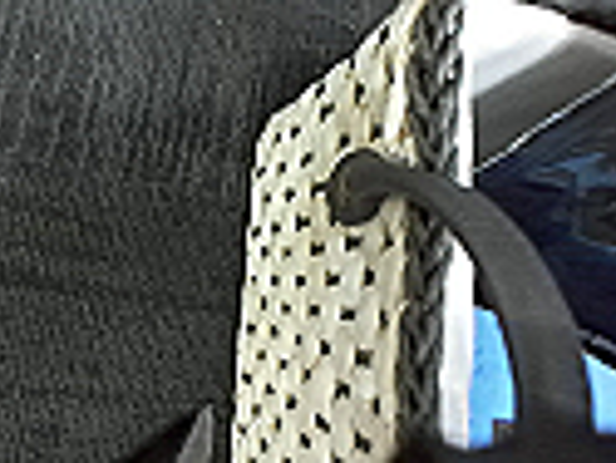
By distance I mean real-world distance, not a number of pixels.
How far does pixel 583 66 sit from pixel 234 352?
236mm

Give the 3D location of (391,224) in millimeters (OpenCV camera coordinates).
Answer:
(29, -2, 159)

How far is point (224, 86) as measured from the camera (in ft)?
0.985

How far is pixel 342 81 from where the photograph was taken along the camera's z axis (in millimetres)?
202

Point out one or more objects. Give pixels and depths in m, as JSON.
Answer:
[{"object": "basket", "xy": [332, 307], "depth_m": 0.190}]

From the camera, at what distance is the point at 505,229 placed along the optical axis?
0.362ft

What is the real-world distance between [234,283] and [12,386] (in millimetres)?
139

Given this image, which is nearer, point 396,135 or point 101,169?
point 396,135

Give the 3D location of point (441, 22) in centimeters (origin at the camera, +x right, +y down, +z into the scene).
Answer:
(4.4, -7.0, 15.4)

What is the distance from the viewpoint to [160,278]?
26.6 cm

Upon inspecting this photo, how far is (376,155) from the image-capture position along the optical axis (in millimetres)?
165

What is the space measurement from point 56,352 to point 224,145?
0.538 feet

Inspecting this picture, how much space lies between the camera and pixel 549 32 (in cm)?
18.3

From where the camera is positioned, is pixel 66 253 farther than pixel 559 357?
Yes

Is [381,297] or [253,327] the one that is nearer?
[381,297]

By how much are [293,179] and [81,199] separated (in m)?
0.126

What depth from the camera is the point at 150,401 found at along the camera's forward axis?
0.255 m

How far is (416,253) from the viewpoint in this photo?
149 mm
